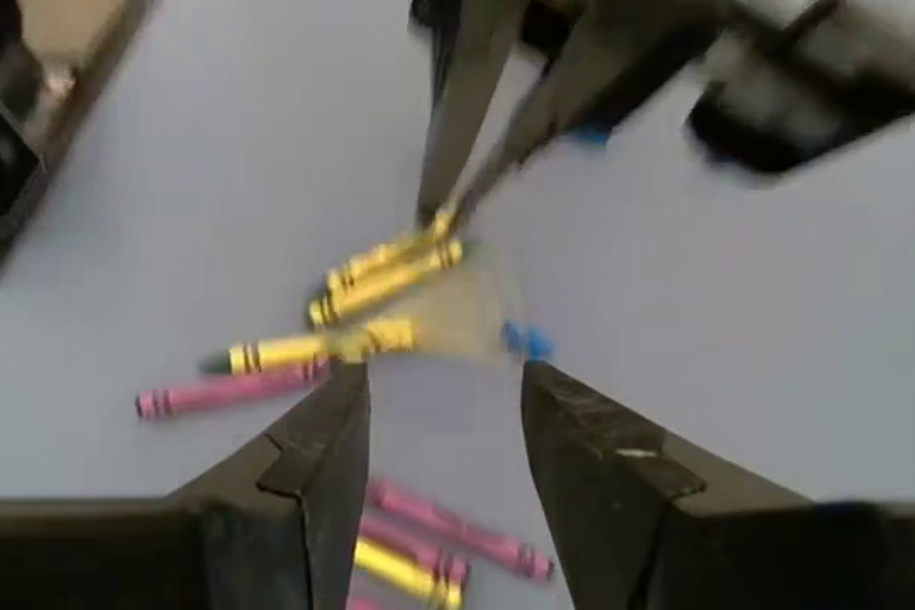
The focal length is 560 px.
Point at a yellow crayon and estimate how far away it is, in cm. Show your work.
Pixel: (382, 285)
Endpoints: (309, 318), (464, 249)
Size in the image = sqrt((464 - 309)^2 + (318 - 249)^2) = 170 px
Actual size ≈ 8.0 cm
Distance from the camera = focal length * actual size / size in the image = 560 * 8.0 / 170 = 26.4 cm
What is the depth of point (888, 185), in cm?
30.6
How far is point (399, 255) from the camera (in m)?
0.263
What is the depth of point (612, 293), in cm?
26.4
